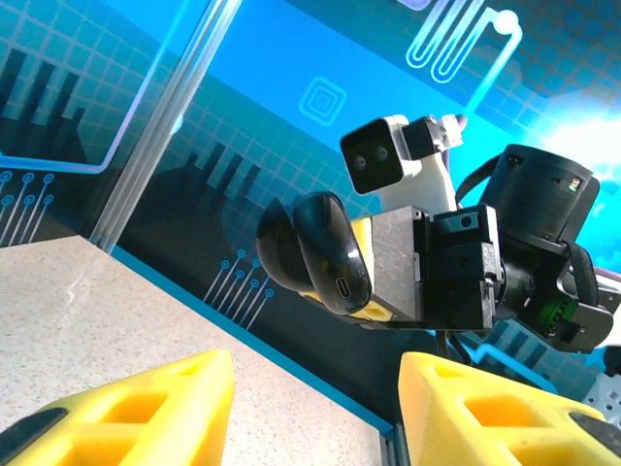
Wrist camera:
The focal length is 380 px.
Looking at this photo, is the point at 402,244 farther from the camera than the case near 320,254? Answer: yes
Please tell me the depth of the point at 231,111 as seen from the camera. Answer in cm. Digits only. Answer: 75
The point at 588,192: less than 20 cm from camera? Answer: no
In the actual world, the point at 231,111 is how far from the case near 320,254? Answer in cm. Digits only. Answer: 69
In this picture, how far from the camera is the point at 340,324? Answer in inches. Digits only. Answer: 30
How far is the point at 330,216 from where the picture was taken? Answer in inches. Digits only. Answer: 5
